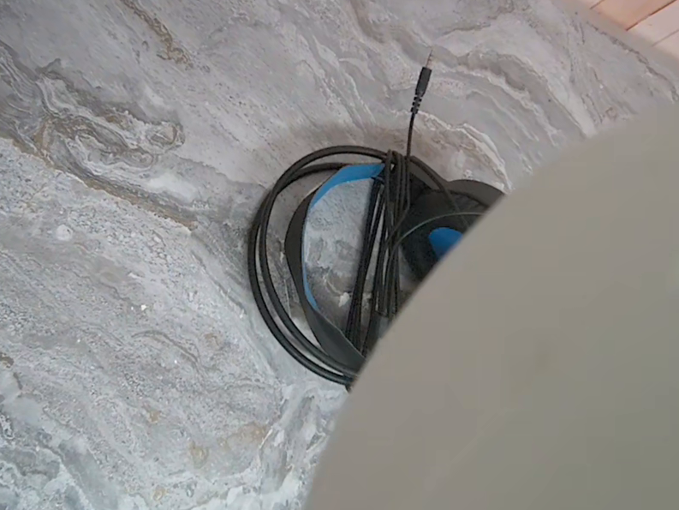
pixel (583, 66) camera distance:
66.5 cm
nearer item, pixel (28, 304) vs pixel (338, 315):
Pixel (28, 304)
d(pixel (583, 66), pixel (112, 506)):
62.2 cm
